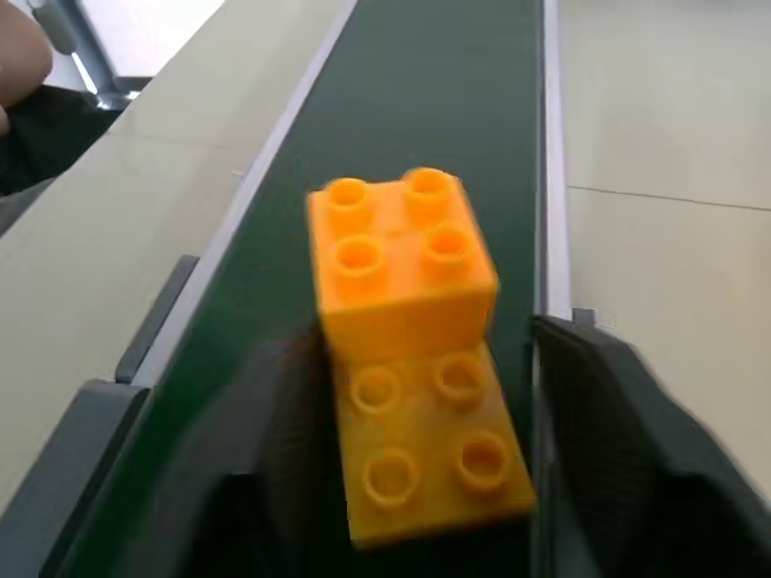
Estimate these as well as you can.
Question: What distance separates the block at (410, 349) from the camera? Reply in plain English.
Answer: The block at (410, 349) sits 9.3 cm from the camera.

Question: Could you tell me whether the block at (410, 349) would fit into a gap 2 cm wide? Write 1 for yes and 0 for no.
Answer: 0

